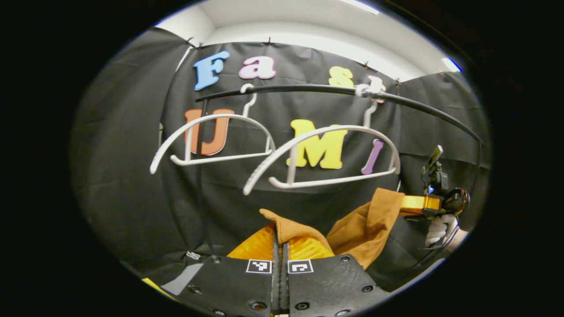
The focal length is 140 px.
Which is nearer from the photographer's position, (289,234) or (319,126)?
(289,234)

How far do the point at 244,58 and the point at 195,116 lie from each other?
0.499 m

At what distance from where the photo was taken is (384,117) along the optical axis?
28.70 inches

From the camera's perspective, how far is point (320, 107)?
0.731m

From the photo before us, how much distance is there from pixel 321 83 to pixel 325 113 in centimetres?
22.1

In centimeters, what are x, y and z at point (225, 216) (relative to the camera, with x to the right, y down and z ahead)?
(-34.9, 36.7, 73.0)

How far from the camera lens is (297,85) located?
0.755ft

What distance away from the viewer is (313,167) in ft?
2.541

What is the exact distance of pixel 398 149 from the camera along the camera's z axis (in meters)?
0.753

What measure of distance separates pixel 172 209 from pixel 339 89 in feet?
3.506

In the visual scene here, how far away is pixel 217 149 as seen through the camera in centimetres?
67.7

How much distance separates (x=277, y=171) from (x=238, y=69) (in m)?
0.710

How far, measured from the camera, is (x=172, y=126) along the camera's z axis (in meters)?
0.611

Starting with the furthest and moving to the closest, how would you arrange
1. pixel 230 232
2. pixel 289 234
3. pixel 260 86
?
pixel 230 232, pixel 260 86, pixel 289 234

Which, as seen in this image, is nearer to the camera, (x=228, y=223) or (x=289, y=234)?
(x=289, y=234)

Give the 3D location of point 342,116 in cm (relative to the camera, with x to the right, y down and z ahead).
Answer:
(33.8, -29.8, 75.5)

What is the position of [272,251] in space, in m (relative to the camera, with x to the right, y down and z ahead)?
(-0.009, 0.074, 0.083)

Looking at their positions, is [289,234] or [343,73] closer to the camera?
[289,234]

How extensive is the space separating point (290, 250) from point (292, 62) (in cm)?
96.3

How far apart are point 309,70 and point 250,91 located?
662mm

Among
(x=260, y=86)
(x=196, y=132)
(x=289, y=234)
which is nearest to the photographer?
(x=289, y=234)

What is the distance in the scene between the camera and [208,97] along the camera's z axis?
315 mm

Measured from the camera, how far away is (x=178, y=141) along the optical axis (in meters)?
0.643
